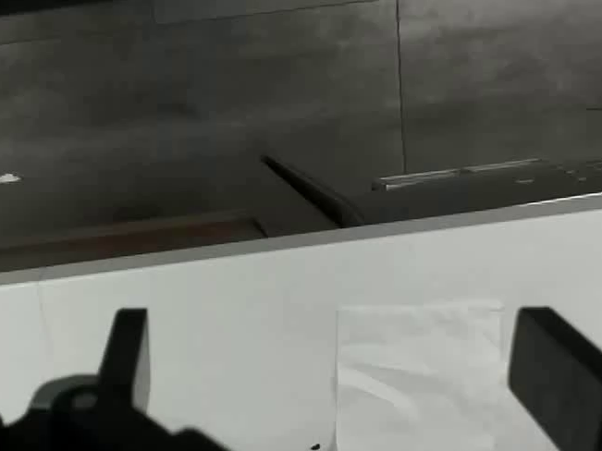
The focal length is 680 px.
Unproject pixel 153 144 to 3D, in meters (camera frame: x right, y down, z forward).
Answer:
(-0.294, -0.162, 1.330)

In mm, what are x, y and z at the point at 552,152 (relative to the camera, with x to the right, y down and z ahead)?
(509, -150, 1490)

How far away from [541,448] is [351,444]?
149 millimetres

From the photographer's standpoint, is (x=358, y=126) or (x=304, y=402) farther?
(x=358, y=126)

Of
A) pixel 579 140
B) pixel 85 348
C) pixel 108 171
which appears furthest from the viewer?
pixel 579 140

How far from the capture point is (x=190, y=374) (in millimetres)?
492

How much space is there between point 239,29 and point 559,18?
0.642 meters

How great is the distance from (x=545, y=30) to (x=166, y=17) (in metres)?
0.754

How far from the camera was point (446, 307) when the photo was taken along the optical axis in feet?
1.682

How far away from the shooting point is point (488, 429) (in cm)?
54.0

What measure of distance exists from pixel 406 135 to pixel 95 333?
1.048 meters

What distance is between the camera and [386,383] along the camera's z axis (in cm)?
51.8

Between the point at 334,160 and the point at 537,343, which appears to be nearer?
the point at 537,343

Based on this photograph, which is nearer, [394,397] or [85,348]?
[85,348]

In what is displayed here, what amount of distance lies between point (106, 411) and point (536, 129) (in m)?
1.477

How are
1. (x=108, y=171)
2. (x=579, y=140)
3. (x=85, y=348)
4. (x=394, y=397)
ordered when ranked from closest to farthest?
(x=85, y=348)
(x=394, y=397)
(x=108, y=171)
(x=579, y=140)

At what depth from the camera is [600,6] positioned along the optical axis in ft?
4.796

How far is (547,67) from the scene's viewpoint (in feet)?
4.810

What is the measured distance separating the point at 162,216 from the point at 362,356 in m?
0.913

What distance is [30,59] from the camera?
1.256 m

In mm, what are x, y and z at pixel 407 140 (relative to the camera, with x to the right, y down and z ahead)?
(210, -171, 1425)

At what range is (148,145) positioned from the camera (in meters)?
1.329

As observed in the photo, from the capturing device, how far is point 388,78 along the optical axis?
1.399 metres
